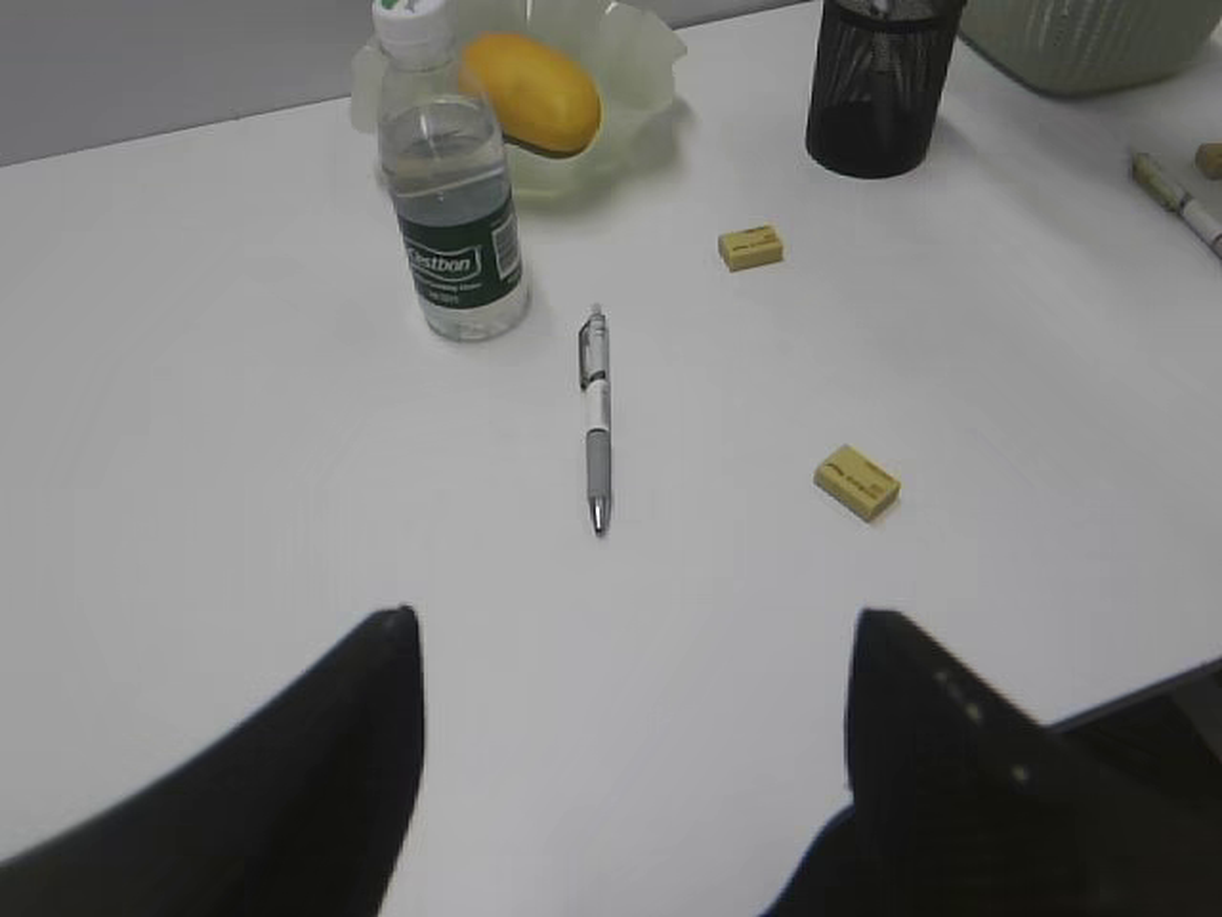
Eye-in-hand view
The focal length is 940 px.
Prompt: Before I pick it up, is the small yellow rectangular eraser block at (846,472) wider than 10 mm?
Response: yes

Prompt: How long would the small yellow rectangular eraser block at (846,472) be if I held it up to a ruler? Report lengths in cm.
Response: 3.3 cm

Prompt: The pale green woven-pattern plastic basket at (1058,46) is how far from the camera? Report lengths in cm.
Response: 61.8 cm

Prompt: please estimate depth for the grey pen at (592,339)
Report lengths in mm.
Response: 492 mm

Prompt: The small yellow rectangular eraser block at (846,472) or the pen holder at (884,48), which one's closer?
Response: the small yellow rectangular eraser block

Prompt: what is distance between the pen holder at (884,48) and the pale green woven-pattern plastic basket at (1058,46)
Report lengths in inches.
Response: 6.6 in

